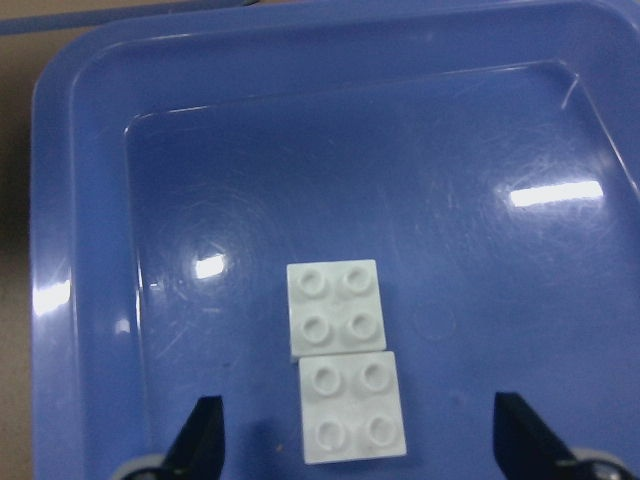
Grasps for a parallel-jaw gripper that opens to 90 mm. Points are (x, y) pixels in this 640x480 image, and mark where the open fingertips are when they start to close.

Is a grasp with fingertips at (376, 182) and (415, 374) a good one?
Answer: No

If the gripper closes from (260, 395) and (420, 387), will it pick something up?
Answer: Yes

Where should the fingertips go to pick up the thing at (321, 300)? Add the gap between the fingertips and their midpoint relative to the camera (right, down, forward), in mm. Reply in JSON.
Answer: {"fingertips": [[260, 369], [414, 348]], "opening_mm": 56, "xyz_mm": [6, 43, 167]}

